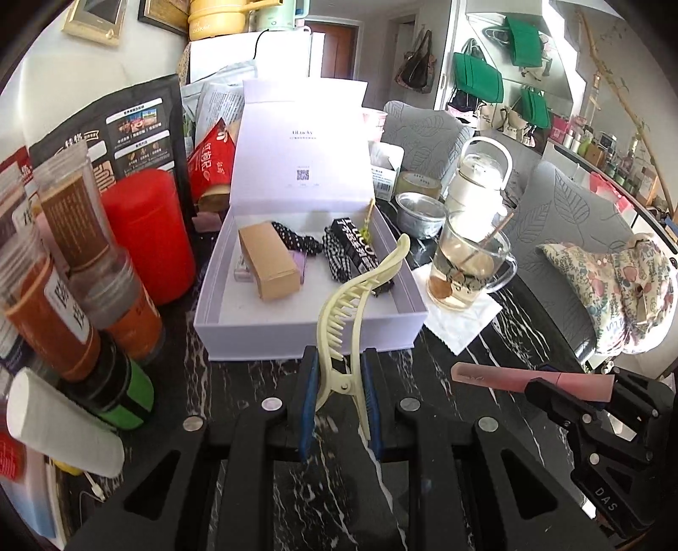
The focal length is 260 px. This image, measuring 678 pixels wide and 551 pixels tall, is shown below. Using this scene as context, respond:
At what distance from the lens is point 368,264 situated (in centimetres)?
32.0

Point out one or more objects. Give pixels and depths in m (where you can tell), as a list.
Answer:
- red canister (148, 237): 0.216 m
- white kettle (479, 177): 0.353 m
- tan carton (266, 265): 0.269 m
- open white box (296, 335): 0.231 m
- floral cushion (615, 288)
- black stick box (358, 249): 0.327 m

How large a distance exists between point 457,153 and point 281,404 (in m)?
0.692

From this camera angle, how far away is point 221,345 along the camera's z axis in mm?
228

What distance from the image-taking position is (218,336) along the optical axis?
21.6 centimetres

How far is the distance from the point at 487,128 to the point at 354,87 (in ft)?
6.719

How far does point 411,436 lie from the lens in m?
0.067

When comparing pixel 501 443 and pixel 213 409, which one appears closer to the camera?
pixel 501 443

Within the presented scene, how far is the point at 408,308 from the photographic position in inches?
11.12

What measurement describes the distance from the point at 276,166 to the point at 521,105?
8.164 ft

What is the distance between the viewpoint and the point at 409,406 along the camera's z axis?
7.7 cm

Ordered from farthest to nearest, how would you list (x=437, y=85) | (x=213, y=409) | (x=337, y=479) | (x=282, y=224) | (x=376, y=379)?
(x=437, y=85)
(x=282, y=224)
(x=213, y=409)
(x=337, y=479)
(x=376, y=379)

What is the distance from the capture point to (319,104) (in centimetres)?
39.8

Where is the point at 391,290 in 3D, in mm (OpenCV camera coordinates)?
(69, 5, 329)

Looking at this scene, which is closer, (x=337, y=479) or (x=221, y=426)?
(x=221, y=426)

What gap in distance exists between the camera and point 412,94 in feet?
6.074

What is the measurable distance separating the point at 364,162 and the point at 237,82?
371 millimetres

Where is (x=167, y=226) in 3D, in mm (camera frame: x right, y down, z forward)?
(-187, -66, 235)
